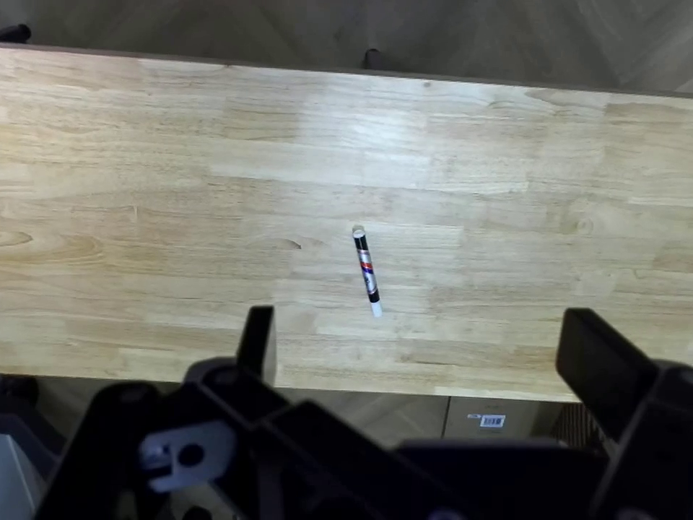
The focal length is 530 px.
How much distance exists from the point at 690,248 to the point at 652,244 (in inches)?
2.17

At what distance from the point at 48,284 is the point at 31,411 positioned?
110.6 centimetres

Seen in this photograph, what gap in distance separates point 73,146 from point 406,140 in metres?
0.414

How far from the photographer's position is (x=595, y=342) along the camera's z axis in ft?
0.468

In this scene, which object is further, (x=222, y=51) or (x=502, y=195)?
(x=222, y=51)

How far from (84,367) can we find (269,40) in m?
0.849

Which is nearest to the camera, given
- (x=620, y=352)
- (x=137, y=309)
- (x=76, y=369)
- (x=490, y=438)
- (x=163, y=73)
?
(x=620, y=352)

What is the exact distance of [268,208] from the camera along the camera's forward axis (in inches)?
27.64

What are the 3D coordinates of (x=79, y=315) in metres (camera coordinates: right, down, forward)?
(-0.406, 0.084, 0.787)

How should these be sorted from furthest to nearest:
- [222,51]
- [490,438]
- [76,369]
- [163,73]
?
[490,438]
[222,51]
[76,369]
[163,73]

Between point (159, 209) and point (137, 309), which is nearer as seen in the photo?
point (159, 209)

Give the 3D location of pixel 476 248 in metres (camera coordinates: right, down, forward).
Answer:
(0.181, -0.017, 0.748)

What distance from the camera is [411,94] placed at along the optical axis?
0.630 meters

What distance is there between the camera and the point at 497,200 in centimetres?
71.0

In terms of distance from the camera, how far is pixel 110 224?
2.316 feet

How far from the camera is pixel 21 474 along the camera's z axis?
191.0 cm

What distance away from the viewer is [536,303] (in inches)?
31.74

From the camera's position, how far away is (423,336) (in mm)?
834

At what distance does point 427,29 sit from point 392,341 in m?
0.801

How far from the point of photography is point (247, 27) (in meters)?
1.247

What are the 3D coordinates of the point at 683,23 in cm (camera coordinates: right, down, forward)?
(77.4, -54.5, 126.4)

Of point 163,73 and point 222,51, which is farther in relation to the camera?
point 222,51

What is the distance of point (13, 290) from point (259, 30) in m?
0.818
